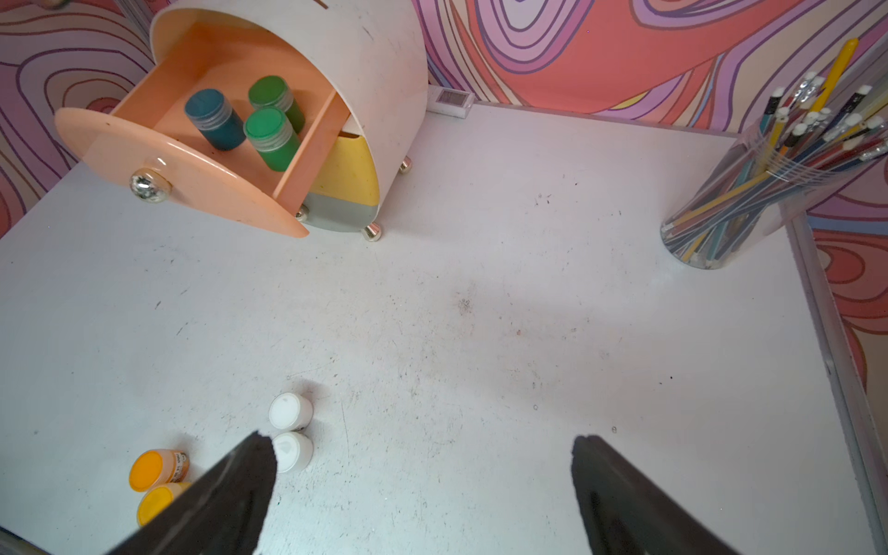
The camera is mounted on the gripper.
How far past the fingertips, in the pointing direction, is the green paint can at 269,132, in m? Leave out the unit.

0.201

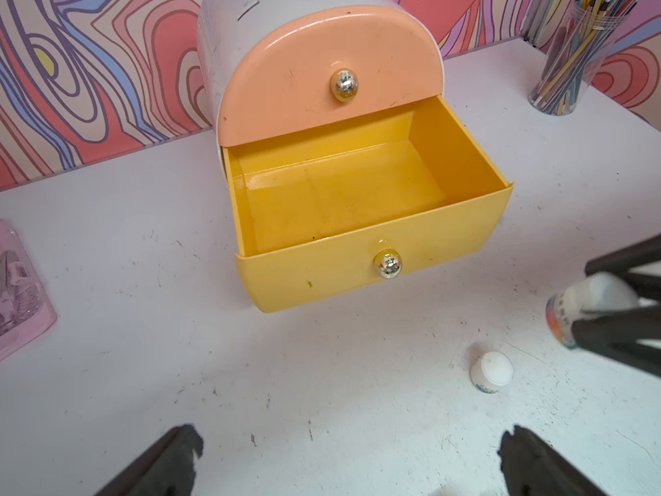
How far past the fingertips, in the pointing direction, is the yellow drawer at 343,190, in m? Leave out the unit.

0.298

